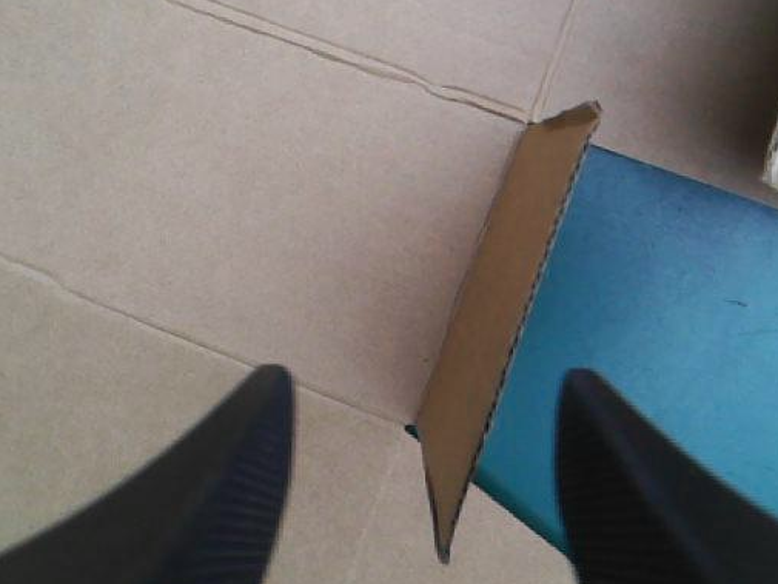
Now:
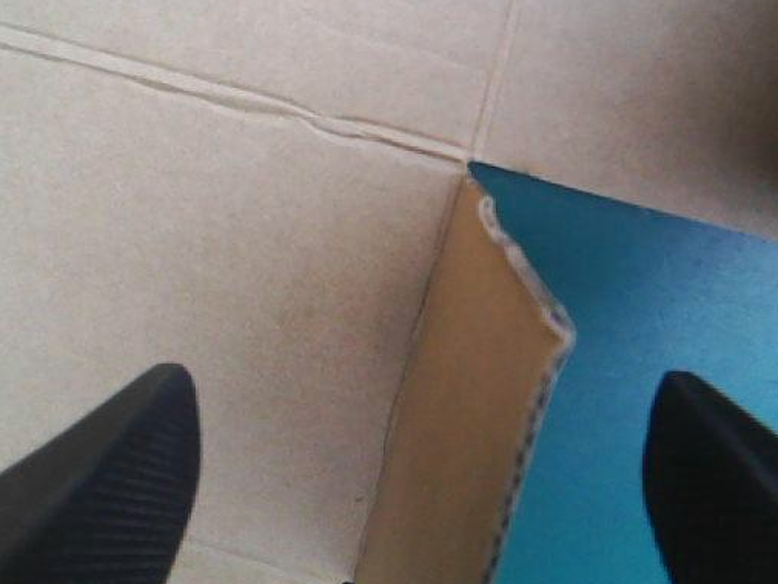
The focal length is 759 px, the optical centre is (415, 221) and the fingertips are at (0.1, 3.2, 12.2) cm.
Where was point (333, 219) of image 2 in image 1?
[432, 155]
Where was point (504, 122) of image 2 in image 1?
[554, 97]
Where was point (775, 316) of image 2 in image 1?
[732, 251]
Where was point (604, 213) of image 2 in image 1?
[617, 165]
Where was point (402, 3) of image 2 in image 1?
[495, 15]
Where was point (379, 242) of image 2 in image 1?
[461, 173]
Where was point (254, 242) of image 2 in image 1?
[375, 167]
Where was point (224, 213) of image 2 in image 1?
[357, 145]
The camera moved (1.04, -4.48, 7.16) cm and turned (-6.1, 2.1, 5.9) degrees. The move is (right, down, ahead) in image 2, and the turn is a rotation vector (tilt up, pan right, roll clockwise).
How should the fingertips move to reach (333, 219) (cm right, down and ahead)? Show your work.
In image 1: (432, 155)
Lens distortion: small
Corrected for the turn = (432, 155) rotated by (6.1, -2.1, -5.9) degrees = (393, 73)
Disparity in y = 73 - 219 = -146 px
Pixels from centre = 73 - 221 = -148 px
Depth = (focal length · move down - pixels from centre · move ahead) / disparity = (759 · (-4.48) - (-148) · 7.16) / (-146) = (-3400.32 - (-1059.68)) / (-146) = -2340.64 / (-146) = 16.0 cm
Right of the camera = (x - centre x) · depth / focal length = (333 - 415) · 16.0 / 759 = -1.7 cm
Down from the camera = (y - centre y) · depth / focal length = (219 - 221) · 16.0 / 759 = 0.0 cm
Offset = (right, down, depth) - fingertips = (-1.7, 0.0, 16.0) - (0.1, 3.2, 12.2) = (-1.8, -3.2, 3.8) cm
Is that point where the fingertips would close? no
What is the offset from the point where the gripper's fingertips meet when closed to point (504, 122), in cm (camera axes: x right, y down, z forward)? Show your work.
In image 1: (554, 97)
Lens distortion: small
Corrected for the turn = (554, 97) rotated by (6.1, -2.1, -5.9) degrees = (511, 1)
Disparity in y = 1 - 122 = -121 px
Pixels from centre = 1 - 221 = -220 px
Depth = (focal length · move down - pixels from centre · move ahead) / disparity = (759 · (-4.48) - (-220) · 7.16) / (-121) = (-3400.32 - (-1575.2)) / (-121) = -1825.12 / (-121) = 15.1 cm
Right of the camera = (x - centre x) · depth / focal length = (504 - 415) · 15.1 / 759 = 1.8 cm
Down from the camera = (y - centre y) · depth / focal length = (122 - 221) · 15.1 / 759 = -2.0 cm
Offset = (right, down, depth) - fingertips = (1.8, -2.0, 15.1) - (0.1, 3.2, 12.2) = (1.7, -5.2, 2.9) cm
Is that point where the fingertips would close? no
